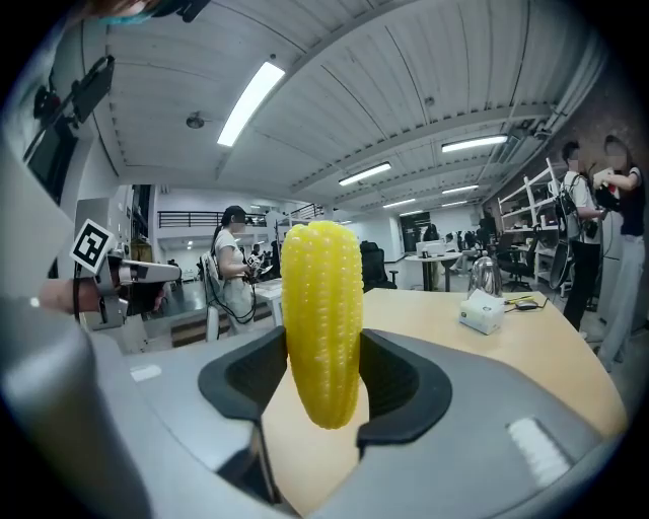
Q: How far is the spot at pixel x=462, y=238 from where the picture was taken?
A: 3.4 meters
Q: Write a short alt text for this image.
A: Wide-angle view of a gripper's dark jaws holding a yellow corn cob in a large indoor workspace.
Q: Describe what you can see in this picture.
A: A gripper holds up a yellow object in a bright, busy workspace with tables, office chairs, shelving and several people under long ceiling lights.
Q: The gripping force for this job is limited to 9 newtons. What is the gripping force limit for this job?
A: 9 newtons
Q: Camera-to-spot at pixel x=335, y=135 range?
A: 2.1 meters
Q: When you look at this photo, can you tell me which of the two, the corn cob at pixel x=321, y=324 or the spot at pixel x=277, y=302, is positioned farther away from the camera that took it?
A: the spot at pixel x=277, y=302
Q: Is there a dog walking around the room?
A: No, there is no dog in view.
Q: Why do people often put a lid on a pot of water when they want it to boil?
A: A lid traps heat and steam, so the water boils sooner.
